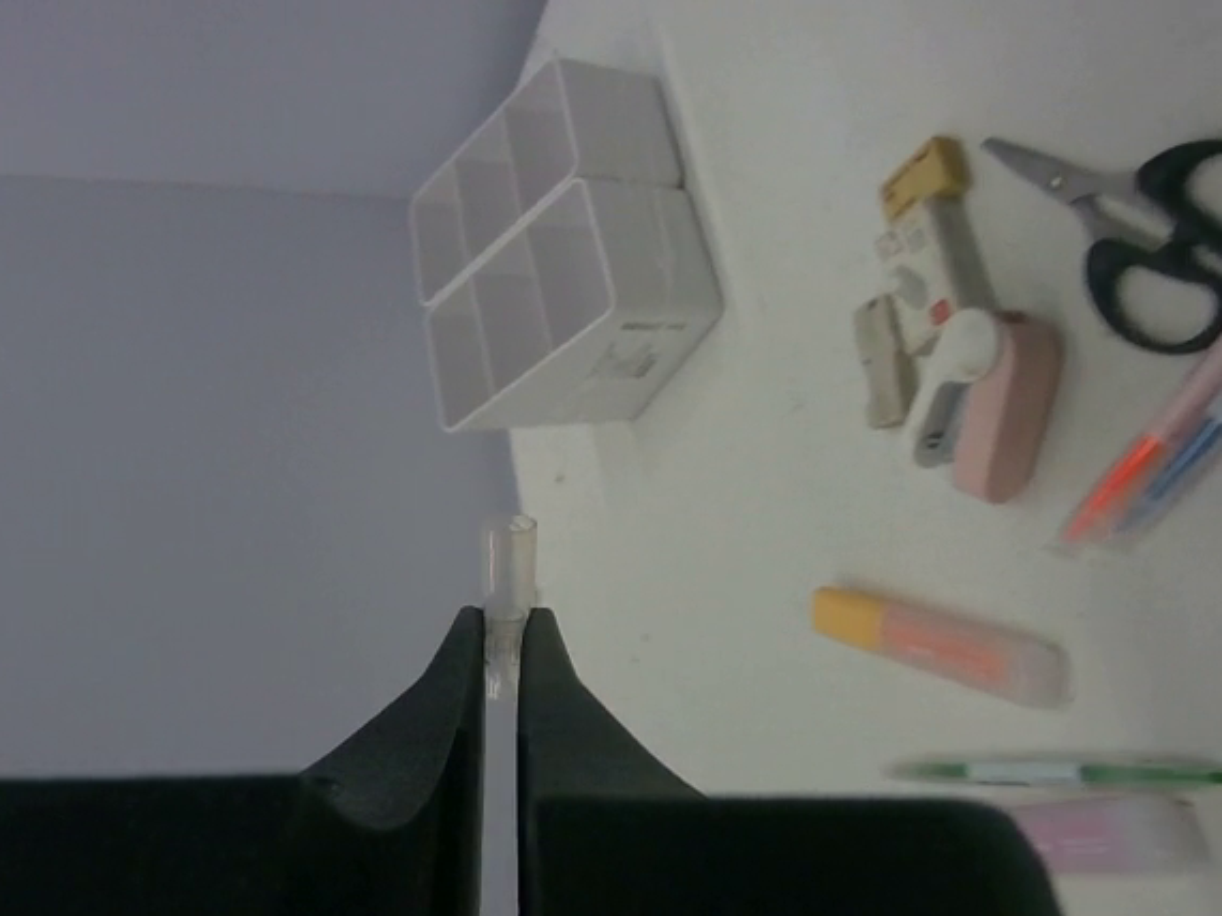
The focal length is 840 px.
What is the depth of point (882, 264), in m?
0.360
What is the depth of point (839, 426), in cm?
39.1
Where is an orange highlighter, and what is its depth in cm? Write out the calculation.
Pixel: (940, 643)
Edges: (931, 672), (951, 611)
Span in the image = sqrt((951 - 931)^2 + (672 - 611)^2) = 64 px
Physical span ≈ 2.5 cm
Distance from the camera = focal length * physical span / span in the image = 840 * 2.5 / 64 = 32.8 cm
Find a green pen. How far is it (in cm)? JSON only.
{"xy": [1062, 771], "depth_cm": 28.6}
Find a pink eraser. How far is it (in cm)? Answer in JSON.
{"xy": [1009, 407], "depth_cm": 28.2}
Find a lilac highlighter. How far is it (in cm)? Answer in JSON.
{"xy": [1116, 831], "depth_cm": 26.7}
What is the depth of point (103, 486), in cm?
74.5
